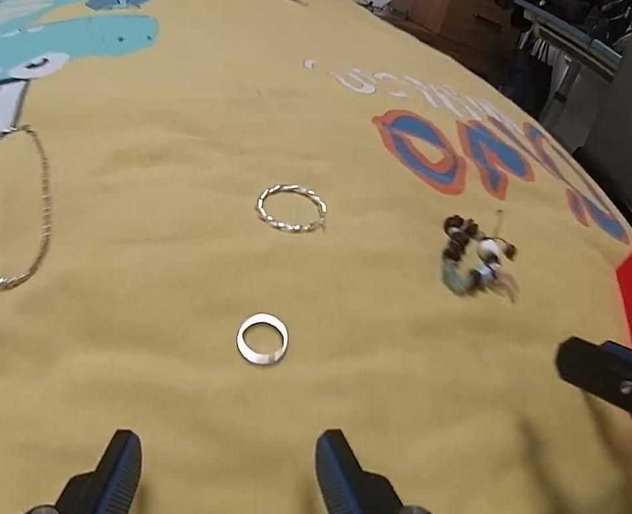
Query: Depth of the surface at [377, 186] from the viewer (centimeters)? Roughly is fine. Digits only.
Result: 26
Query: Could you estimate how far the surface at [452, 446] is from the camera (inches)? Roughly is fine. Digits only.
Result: 6
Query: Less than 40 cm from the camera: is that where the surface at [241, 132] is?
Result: Yes
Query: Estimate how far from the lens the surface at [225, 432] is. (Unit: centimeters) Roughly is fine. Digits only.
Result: 14
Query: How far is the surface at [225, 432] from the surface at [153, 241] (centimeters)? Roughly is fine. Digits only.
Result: 10
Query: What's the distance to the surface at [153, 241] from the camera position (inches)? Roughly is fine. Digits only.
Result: 7
